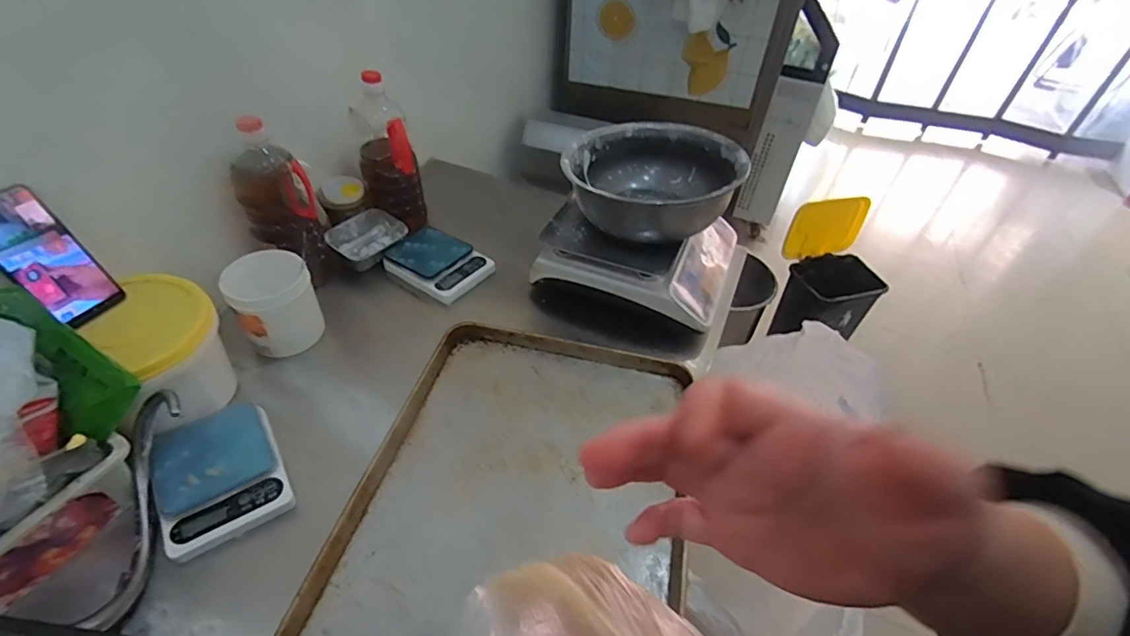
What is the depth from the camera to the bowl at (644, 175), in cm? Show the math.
Opposite edges: (560, 168), (750, 168)
Real size across the line of sight ~ 34.2 cm
Size in the image = 750 - 560 = 190 px
Focal length ~ 520 px
Distance = focal length * real size / size in the image = 520 * 34.2 / 190 = 93.6 cm
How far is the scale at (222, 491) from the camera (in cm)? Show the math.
Opposite edges: (154, 509), (281, 458)
Real size across the line of sight ~ 17.3 cm
Size in the image = sqrt((281 - 154)**2 + (509 - 458)**2) = 137 px
Distance = focal length * real size / size in the image = 520 * 17.3 / 137 = 65.7 cm
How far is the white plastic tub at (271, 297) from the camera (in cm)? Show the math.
Opposite edges: (251, 252), (297, 354)
Real size across the line of sight ~ 16.9 cm
Size in the image = sqrt((297 - 251)**2 + (354 - 252)**2) = 112 px
Distance = focal length * real size / size in the image = 520 * 16.9 / 112 = 78.5 cm
